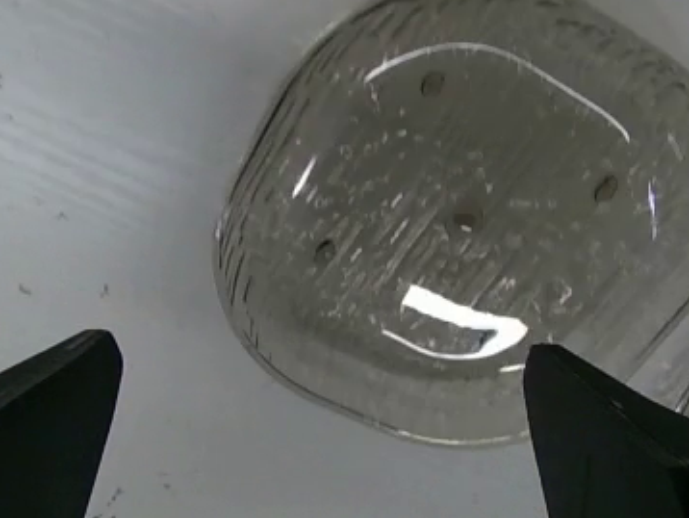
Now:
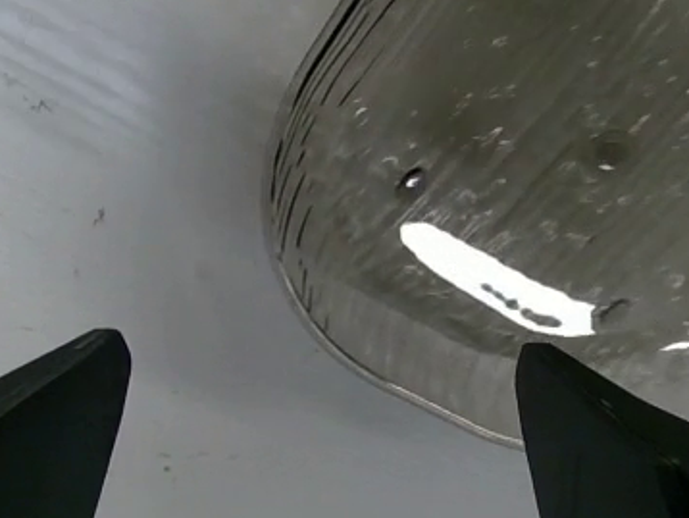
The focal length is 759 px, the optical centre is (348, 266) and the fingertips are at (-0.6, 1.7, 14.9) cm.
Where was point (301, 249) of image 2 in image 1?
[247, 304]
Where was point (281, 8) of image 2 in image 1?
[218, 142]
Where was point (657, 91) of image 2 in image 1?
[489, 176]
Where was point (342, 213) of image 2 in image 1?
[276, 276]
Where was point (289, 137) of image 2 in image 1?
[229, 226]
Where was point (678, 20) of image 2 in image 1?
[492, 129]
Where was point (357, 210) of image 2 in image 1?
[287, 274]
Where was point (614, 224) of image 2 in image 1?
[479, 269]
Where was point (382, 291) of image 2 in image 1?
[313, 332]
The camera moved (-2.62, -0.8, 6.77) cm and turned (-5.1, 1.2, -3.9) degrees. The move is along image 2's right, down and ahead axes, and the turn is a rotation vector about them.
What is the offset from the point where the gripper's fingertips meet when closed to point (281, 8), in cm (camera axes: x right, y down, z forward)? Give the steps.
Same point in image 1: (218, 142)
Lens distortion: small
Corrected for the turn = (218, 142) rotated by (5.1, -1.2, 3.9) degrees = (210, 61)
Disparity in x = 210 - 281 = -71 px
Pixels from centre = 210 - 348 = -138 px
Depth = (focal length * move right - pixels from centre * move ahead) / disparity = (759 * (-2.62) - (-138) * 6.77) / (-71) = (-1988.58 - (-934.26)) / (-71) = -1054.32 / (-71) = 14.8 cm
Right of the camera = (x - centre x) * depth / focal length = (281 - 348) * 14.8 / 759 = -1.3 cm
Down from the camera = (y - centre y) * depth / focal length = (8 - 266) * 14.8 / 759 = -5.0 cm
From the fingertips = (right, down, depth) - fingertips = (-1.3, -5.0, 14.8) - (-0.6, 1.7, 14.9) = (-0.7, -6.7, -0.1) cm
Would the fingertips close on that exact spot? no
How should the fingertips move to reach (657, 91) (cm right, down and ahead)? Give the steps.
Same point in image 1: (489, 176)
Lens distortion: small
Corrected for the turn = (489, 176) rotated by (5.1, -1.2, 3.9) degrees = (483, 117)
Disparity in x = 483 - 657 = -174 px
Pixels from centre = 483 - 348 = 135 px
Depth = (focal length * move right - pixels from centre * move ahead) / disparity = (759 * (-2.62) - 135 * 6.77) / (-174) = (-1988.58 - 913.95) / (-174) = -2902.53 / (-174) = 16.7 cm
Right of the camera = (x - centre x) * depth / focal length = (657 - 348) * 16.7 / 759 = 6.8 cm
Down from the camera = (y - centre y) * depth / focal length = (91 - 266) * 16.7 / 759 = -3.9 cm
From the fingertips = (right, down, depth) - fingertips = (6.8, -3.9, 16.7) - (-0.6, 1.7, 14.9) = (7.4, -5.6, 1.8) cm
Would the fingertips close on that exact spot? no
